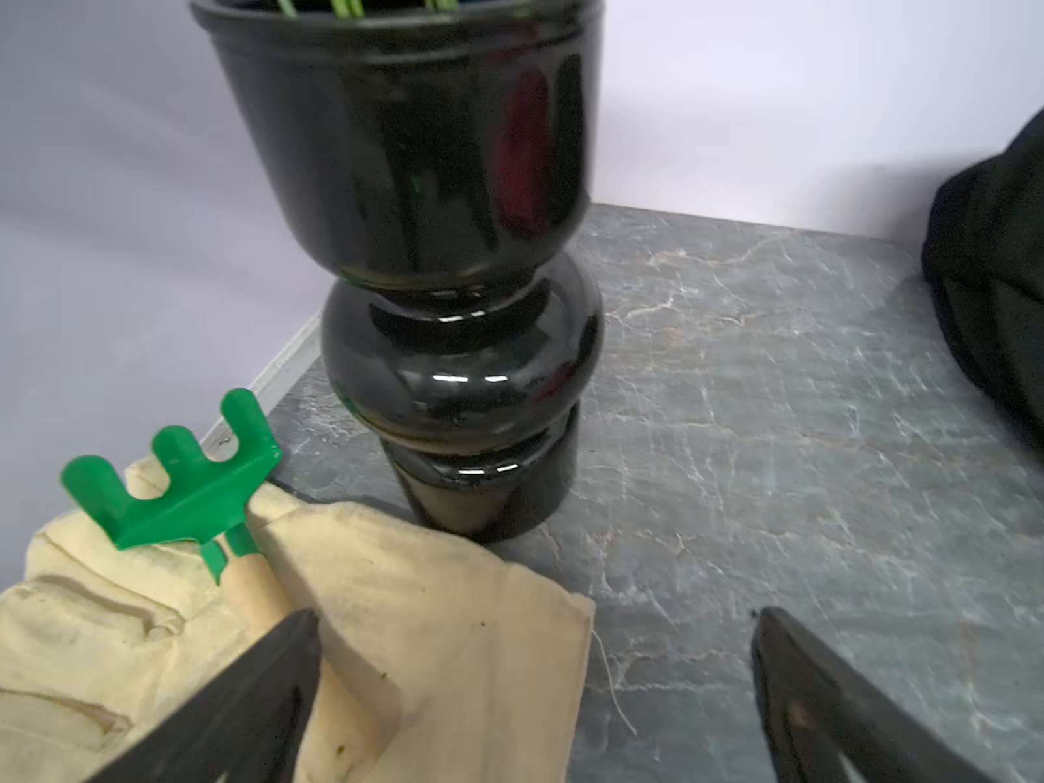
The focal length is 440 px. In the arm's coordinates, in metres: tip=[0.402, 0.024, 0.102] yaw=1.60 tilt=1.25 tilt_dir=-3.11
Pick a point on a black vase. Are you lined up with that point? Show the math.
Black vase: pixel (423, 121)
Spot straight below the gripper: (532, 719)
Gap right in the image ≈ -0.018 m
Gap up in the image ≈ 0.062 m
Image right, in the arm's axes = (cos(yaw), sin(yaw)) = (cos(1.60), sin(1.60)) = (-0.029, 1.000)
Image up, in the arm's axes = (-sin(yaw), cos(yaw)) = (-1.000, -0.029)
Move = gap right × image right + gap up × image up = -0.018 × (-0.029, 1.000) + 0.062 × (-1.000, -0.029) = (-0.061, -0.020) m
New position = tip + move = (0.402, 0.024) + (-0.061, -0.020) = (0.341, 0.004) m
Length of the move = √((-0.061)² + (-0.020)²) = 0.064 m
Lined up (within 0.02 m)? 0.064 ≥ 0.02, so no
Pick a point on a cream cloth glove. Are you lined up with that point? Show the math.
Cream cloth glove: pixel (453, 637)
Spot straight below the gripper: (532, 719)
Gap right in the image ≈ -0.030 m
Gap up in the image ≈ 0.025 m
Image right, in the arm's axes = (cos(yaw), sin(yaw)) = (cos(1.60), sin(1.60)) = (-0.029, 1.000)
Image up, in the arm's axes = (-sin(yaw), cos(yaw)) = (-1.000, -0.029)
Move = gap right × image right + gap up × image up = -0.030 × (-0.029, 1.000) + 0.025 × (-1.000, -0.029) = (-0.024, -0.031) m
New position = tip + move = (0.402, 0.024) + (-0.024, -0.031) = (0.378, -0.007) m
Length of the move = √((-0.024)² + (-0.031)²) = 0.039 m
Lined up (within 0.02 m)? 0.039 ≥ 0.02, so no
